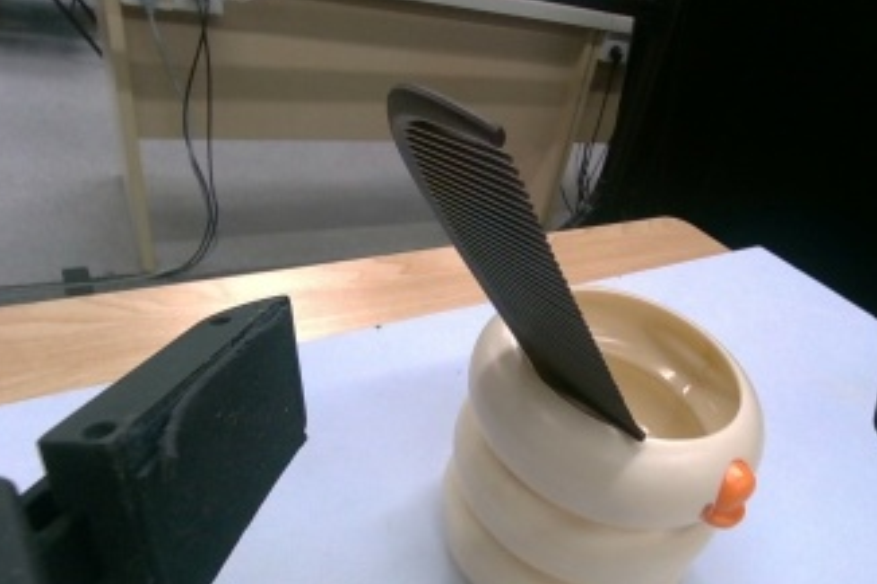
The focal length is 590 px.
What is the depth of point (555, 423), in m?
0.170
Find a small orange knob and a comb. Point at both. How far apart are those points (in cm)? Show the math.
Small orange knob: pixel (730, 493), depth ≈ 17.1 cm
Comb: pixel (501, 248), depth ≈ 13.0 cm
Gap across the image ≈ 9.4 cm
Depth gap = 17.1 − 13.0 = 4.1 cm
Total distance = √(gap across the image² + depth gap²) = √(9.4² + 4.1²) = 10.3 cm
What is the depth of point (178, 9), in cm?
114.7
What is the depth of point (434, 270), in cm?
43.8
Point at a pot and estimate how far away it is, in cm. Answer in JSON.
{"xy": [601, 480], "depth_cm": 16.7}
